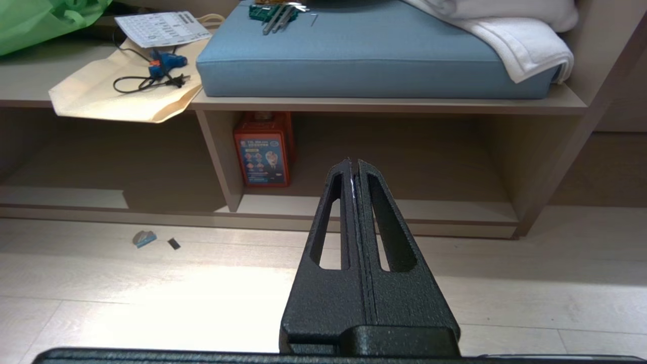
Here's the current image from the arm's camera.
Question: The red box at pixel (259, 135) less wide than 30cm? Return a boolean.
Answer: True

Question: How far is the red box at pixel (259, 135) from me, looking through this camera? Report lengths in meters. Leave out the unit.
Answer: 0.87

